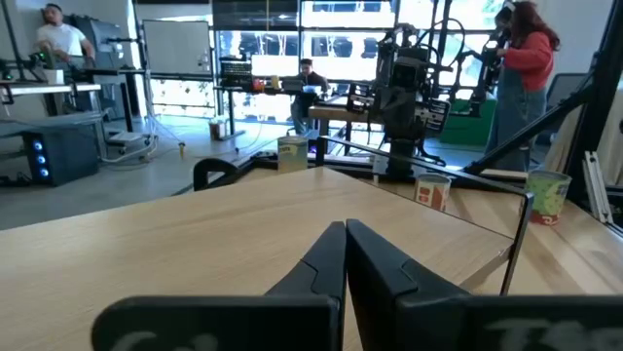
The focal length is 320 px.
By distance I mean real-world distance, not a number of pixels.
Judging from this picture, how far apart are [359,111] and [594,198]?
47.9cm

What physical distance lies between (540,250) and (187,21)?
4960 millimetres

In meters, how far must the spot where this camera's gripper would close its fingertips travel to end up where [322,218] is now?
0.114

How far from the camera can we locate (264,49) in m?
4.269

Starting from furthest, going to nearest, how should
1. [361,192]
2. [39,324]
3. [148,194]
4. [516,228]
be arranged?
1. [148,194]
2. [516,228]
3. [361,192]
4. [39,324]

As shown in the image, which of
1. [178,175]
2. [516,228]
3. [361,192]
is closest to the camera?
[361,192]

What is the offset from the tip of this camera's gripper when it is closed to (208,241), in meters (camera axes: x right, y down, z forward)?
(-0.074, 0.019, 0.080)

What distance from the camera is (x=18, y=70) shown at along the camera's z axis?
295.9 centimetres

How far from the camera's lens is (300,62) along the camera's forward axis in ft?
13.111

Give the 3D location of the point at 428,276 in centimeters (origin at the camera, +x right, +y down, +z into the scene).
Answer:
(2.4, 2.0, 6.6)

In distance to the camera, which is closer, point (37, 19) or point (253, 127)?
point (37, 19)

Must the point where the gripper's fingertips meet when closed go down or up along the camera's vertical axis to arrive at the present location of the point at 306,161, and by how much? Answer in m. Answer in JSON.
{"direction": "up", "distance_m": 0.057}

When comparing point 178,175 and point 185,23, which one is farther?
point 185,23

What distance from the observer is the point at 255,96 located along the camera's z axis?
4.609 meters

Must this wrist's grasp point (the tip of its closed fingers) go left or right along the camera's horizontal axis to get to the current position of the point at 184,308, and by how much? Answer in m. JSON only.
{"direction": "left", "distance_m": 0.025}

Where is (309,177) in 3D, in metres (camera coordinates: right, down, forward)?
(-0.005, -0.001, 0.307)

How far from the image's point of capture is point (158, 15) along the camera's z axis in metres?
4.566

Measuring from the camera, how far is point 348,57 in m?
4.023

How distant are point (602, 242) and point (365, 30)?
12.880ft

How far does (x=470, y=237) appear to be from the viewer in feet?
0.664

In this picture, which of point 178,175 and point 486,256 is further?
point 178,175

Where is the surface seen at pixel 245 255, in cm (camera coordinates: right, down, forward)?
(-3.8, 4.3, 17.6)

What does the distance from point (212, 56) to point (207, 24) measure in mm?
410

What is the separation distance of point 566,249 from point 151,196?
2.762 meters

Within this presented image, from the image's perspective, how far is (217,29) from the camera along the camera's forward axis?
14.309ft

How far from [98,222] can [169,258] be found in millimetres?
76

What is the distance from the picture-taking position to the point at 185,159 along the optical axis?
364.3 cm
